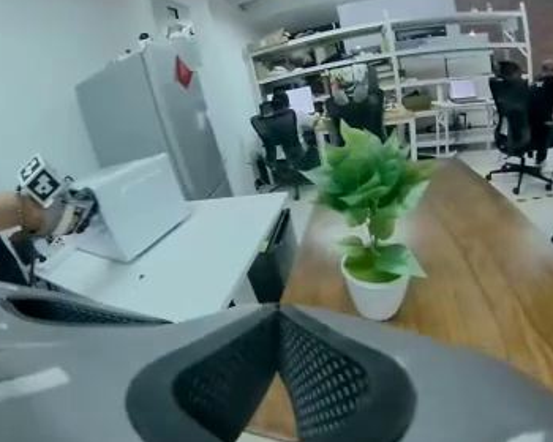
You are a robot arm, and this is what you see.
Am I right that the spot at pixel (351,258) is closer to the camera than the spot at pixel (402,155), or not? Answer yes or no.
Answer:
no
what depth is the spot at pixel (376,314) at
Answer:
Roughly 13.6 in from the viewpoint.
depth check: the spot at pixel (190,316) beyond the spot at pixel (357,97)? Answer yes or no.
Answer:
no
